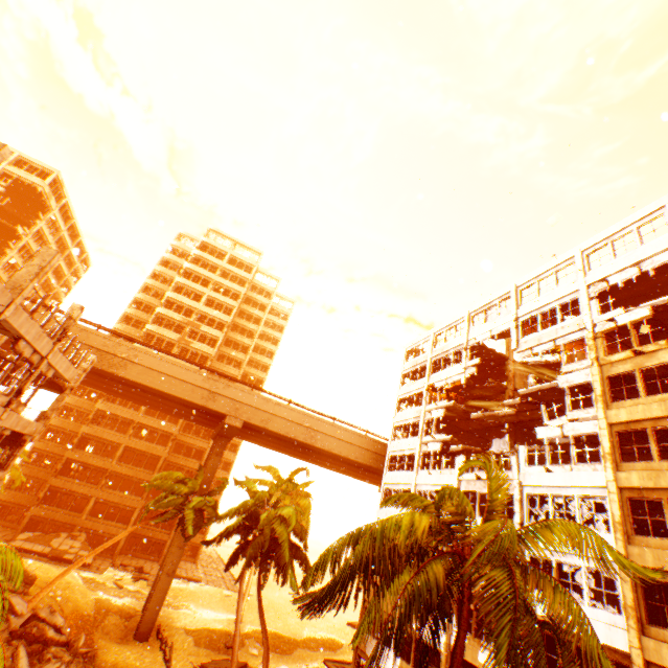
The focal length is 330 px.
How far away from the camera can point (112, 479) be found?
51678 mm

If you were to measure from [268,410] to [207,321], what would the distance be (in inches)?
981

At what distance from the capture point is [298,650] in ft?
105

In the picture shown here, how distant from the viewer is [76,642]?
636 inches

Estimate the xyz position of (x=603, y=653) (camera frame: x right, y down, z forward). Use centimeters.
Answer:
(584, 693, 726)

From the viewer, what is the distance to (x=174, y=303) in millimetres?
52824

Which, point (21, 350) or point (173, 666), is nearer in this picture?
point (21, 350)

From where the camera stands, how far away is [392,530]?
7.95 m

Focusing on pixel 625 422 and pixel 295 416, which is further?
pixel 295 416

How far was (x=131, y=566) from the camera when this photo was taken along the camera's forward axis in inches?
1482

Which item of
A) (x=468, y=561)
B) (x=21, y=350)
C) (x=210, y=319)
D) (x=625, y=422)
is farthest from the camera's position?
(x=210, y=319)

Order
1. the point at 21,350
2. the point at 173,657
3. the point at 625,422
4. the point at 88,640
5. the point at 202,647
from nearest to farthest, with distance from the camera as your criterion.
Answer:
the point at 21,350
the point at 625,422
the point at 88,640
the point at 173,657
the point at 202,647

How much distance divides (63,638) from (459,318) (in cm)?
3385

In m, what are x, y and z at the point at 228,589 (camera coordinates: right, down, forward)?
(-12.87, 31.09, 40.76)

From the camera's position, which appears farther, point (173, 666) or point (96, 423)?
point (96, 423)

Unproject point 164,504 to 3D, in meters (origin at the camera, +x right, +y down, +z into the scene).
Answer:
(-11.43, 11.51, 22.55)

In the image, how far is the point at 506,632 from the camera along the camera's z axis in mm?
5917

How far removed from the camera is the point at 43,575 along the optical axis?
1003 inches

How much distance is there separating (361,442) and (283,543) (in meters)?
13.9

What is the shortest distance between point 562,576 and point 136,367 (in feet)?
123

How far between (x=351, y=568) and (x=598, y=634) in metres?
14.0

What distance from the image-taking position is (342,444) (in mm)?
34951

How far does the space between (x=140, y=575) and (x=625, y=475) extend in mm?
43335
